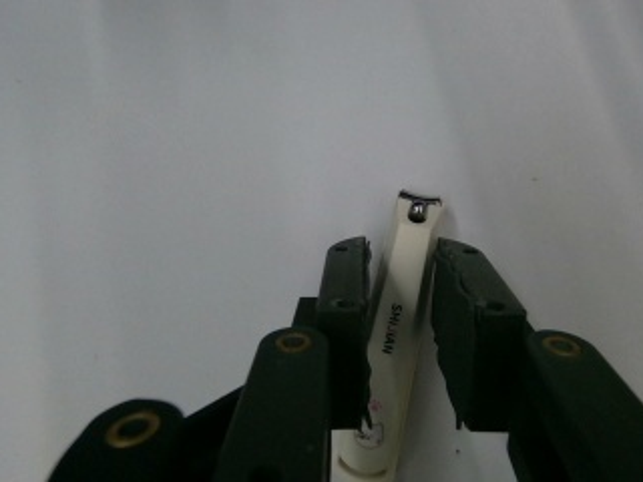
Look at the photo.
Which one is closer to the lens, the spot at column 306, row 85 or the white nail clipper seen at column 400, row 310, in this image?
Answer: The white nail clipper seen at column 400, row 310, by the look of it.
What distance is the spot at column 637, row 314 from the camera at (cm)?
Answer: Roughly 11 centimetres.
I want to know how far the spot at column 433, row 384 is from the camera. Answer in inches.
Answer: It's roughly 4 inches from the lens.
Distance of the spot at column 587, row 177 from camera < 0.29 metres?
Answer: yes
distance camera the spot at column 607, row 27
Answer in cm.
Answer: Looks like 13 centimetres.
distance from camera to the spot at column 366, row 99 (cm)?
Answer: I'd estimate 13 centimetres.
